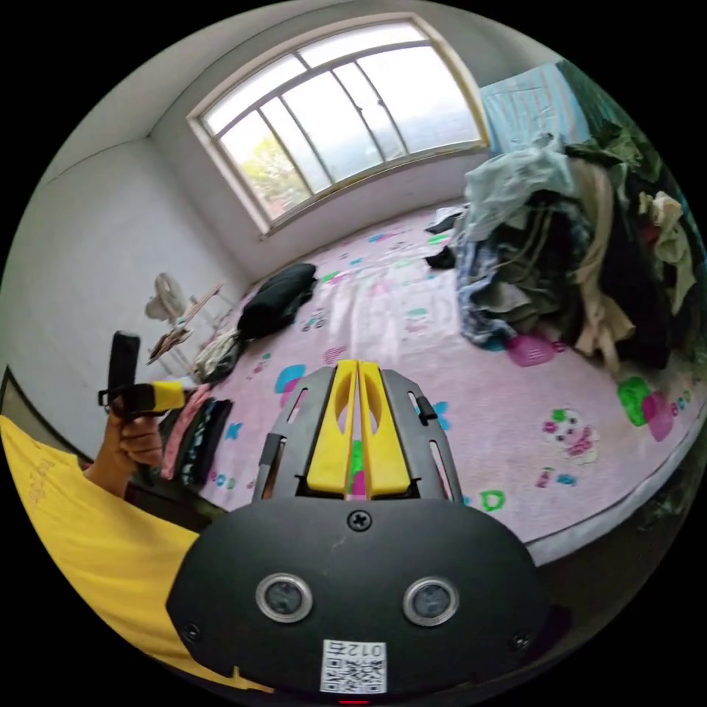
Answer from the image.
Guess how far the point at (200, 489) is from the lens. Approximately 26.5 inches.
